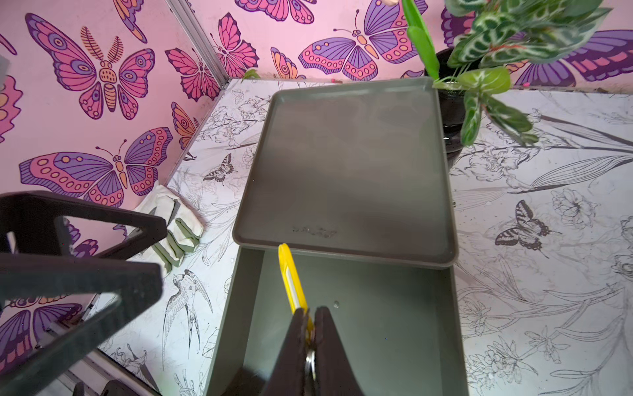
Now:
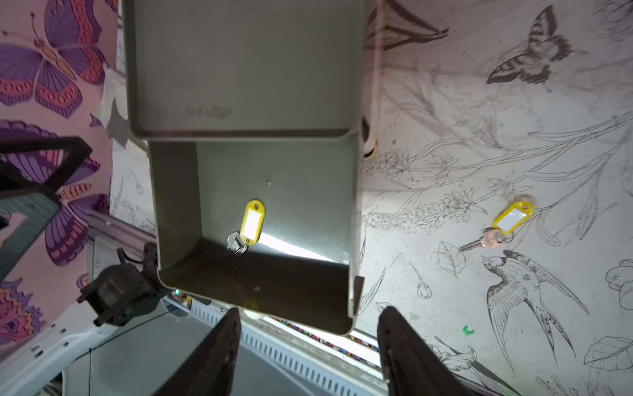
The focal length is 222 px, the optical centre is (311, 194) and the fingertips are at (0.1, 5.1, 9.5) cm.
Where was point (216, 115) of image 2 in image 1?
[321, 234]
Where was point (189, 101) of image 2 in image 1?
[296, 220]
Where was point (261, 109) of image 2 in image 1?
[364, 234]
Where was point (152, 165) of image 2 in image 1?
[235, 271]
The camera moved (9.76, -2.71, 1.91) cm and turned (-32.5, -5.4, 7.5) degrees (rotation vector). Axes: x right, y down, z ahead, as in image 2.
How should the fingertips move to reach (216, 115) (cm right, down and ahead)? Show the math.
Same point in image 1: (321, 234)
Lens distortion: small
With the camera's turn undone = (321, 234) rotated by (32.5, 5.4, -7.5) degrees = (341, 100)
Parallax in x = 341 - 216 = 125 px
Pixels from centre = 341 - 311 = 30 px
Depth = (focal length * move right - pixels from centre * move ahead) / parallax = (222 * 9.76 - 30 * 1.91) / 125 = (2166.72 - 57.3) / 125 = 2109.42 / 125 = 16.9 cm
Right of the camera ≈ -7.2 cm
Down from the camera ≈ -5.6 cm
Offset = (right, down, depth) - fingertips = (-7.2, -5.6, 16.9) - (0.1, 5.1, 9.5) = (-7.3, -10.7, 7.4) cm
Between the fingers? no
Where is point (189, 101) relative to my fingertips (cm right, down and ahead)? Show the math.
Same point in image 1: (296, 220)
Lens distortion: small
With the camera's turn undone = (296, 220) rotated by (32.5, 5.4, -7.5) degrees = (312, 87)
Parallax in x = 312 - 189 = 123 px
Pixels from centre = 312 - 311 = 1 px
Depth = (focal length * move right - pixels from centre * move ahead) / parallax = (222 * 9.76 - 1 * 1.91) / 123 = (2166.72 - 1.91) / 123 = 2164.81 / 123 = 17.6 cm
Right of the camera ≈ -9.6 cm
Down from the camera ≈ -6.9 cm
Offset = (right, down, depth) - fingertips = (-9.6, -6.9, 17.6) - (0.1, 5.1, 9.5) = (-9.7, -12.0, 8.1) cm
Between the fingers? no
